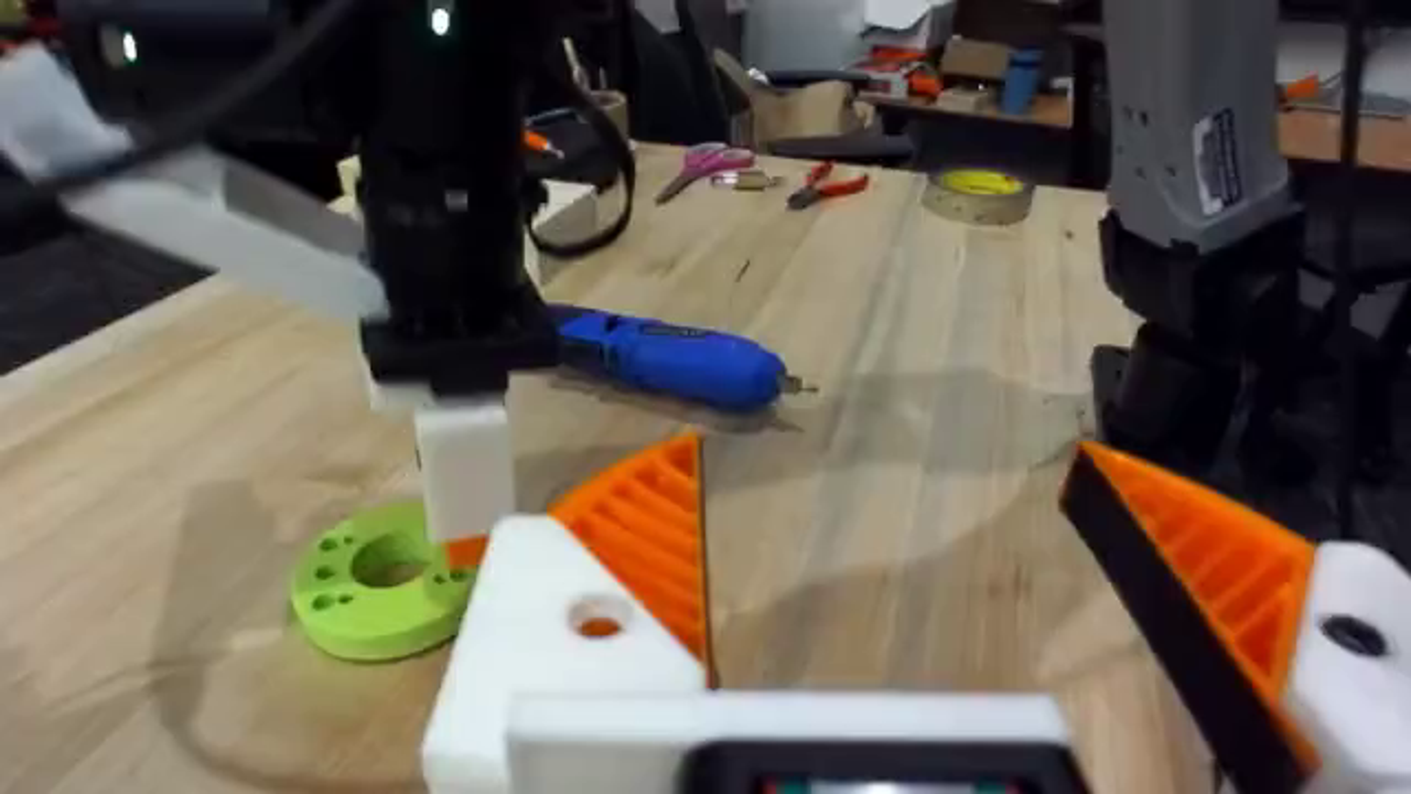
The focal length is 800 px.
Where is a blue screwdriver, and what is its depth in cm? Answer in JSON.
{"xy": [697, 365], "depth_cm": 49.1}
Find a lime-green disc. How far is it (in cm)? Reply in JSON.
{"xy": [380, 594], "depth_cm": 35.1}
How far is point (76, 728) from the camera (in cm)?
31.8
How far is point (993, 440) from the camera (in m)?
0.49
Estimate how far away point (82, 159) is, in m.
0.23
